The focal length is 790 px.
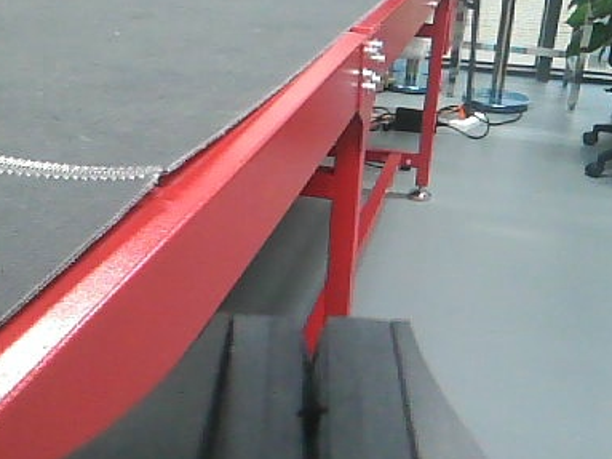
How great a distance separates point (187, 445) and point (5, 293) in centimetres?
34.7

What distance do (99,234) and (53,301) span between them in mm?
70

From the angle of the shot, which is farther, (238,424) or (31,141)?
(31,141)

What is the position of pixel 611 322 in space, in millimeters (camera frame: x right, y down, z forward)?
(764, 231, 2008)

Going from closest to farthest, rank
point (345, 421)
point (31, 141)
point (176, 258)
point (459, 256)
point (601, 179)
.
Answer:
point (345, 421), point (176, 258), point (31, 141), point (459, 256), point (601, 179)

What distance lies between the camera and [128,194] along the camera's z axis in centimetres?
51.6

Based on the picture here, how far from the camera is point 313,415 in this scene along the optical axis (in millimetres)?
96

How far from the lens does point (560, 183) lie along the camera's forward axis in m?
2.916

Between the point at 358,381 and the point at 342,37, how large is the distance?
0.998 metres

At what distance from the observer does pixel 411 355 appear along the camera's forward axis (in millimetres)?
108

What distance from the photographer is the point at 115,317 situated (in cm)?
42.2

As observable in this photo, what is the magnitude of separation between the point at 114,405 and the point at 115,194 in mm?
147

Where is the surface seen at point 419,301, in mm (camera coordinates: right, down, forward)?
(295, 186, 2064)

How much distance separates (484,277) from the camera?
2.204 m

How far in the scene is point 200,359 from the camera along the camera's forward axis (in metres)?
0.107

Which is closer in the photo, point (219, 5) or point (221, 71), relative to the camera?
point (221, 71)

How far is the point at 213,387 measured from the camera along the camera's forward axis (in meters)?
0.100

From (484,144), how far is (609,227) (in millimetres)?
872

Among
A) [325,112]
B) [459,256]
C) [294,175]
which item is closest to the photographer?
[294,175]

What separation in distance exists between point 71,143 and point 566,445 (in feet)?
4.197

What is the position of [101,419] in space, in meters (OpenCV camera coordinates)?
(-0.107, 0.099, 0.416)

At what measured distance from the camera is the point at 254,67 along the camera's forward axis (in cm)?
86.1

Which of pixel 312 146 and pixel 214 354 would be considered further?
pixel 312 146
